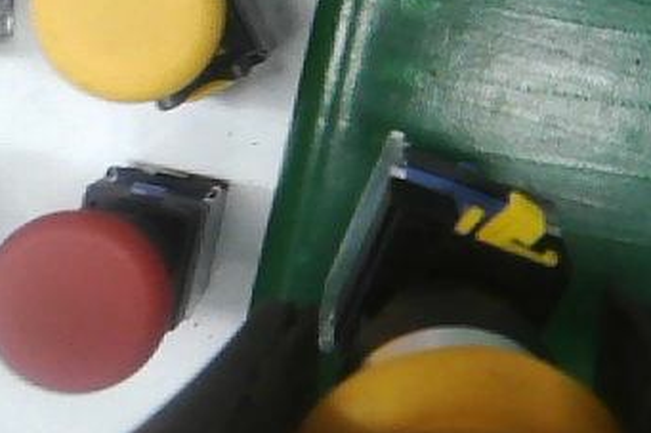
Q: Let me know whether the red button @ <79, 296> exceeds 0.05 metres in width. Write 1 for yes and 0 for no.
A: 0
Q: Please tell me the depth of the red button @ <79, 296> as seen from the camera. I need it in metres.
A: Approximately 0.193 metres.
